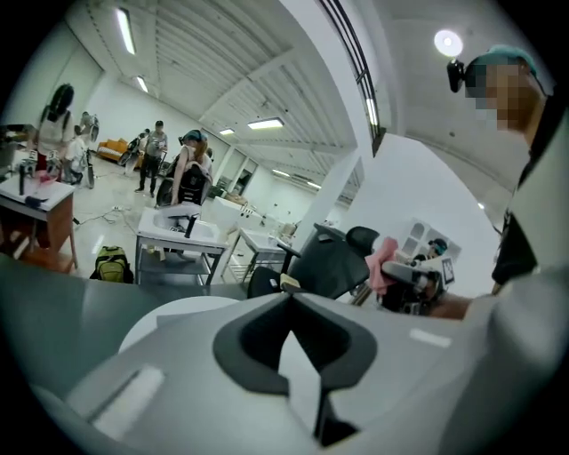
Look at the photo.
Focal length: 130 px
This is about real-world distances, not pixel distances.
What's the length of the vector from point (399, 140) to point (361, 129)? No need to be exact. 155 cm
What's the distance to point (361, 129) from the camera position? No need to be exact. 164 cm
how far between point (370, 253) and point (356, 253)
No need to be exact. 17 cm
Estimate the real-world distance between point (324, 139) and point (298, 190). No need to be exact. 390 cm
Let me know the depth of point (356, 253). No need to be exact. 99 cm
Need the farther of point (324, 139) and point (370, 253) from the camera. point (324, 139)
